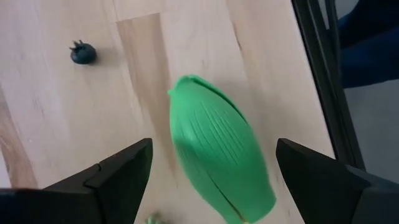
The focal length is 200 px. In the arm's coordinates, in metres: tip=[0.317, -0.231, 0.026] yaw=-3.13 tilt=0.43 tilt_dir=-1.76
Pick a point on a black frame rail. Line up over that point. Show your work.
Black frame rail: at (324, 74)
Going straight down, the gripper lands at: (219, 149)
Offset right in the image ≈ 0.095 m
Offset up in the image ≈ 0.055 m
Image right, in the arm's axes = (cos(yaw), sin(yaw)) = (cos(-3.13), sin(-3.13)) = (-1.000, -0.012)
Image up, in the arm's axes = (-sin(yaw), cos(yaw)) = (0.012, -1.000)
Move = offset right · image right + offset up · image up = 0.095 · (-1.000, -0.012) + 0.055 · (0.012, -1.000) = (-0.094, -0.056) m
Target = tip + move = (0.317, -0.231) + (-0.094, -0.056) = (0.223, -0.287) m
Length of the move = √((-0.094)² + (-0.056)²) = 0.109 m
Already lined up (within 0.02 m)? 0.109 ≥ 0.02, so no
